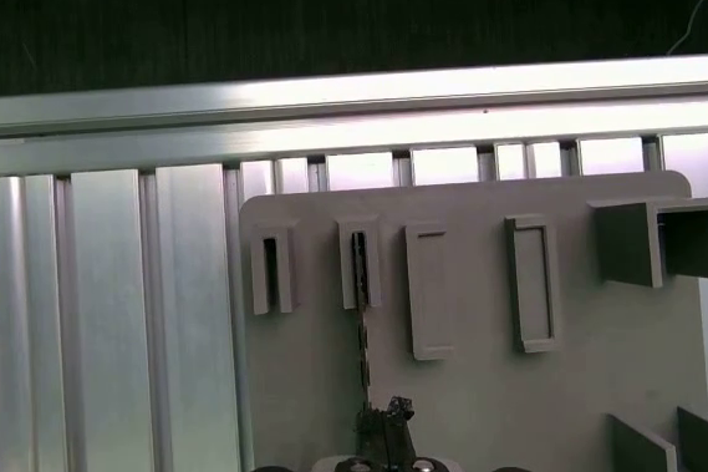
- How wide should I open the fingers to get around the grey plastic holder block at pixel (534, 275)? Use millimeters. Format: JSON
- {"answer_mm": 20}
- what length is the grey plastic holder block at pixel (534, 275)
Use millimeters. Format: JSON
- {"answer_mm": 58}
- Give the depth of the grey plastic holder block at pixel (534, 275) relative to the camera. Use millimeters. Format: JSON
- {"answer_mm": 214}
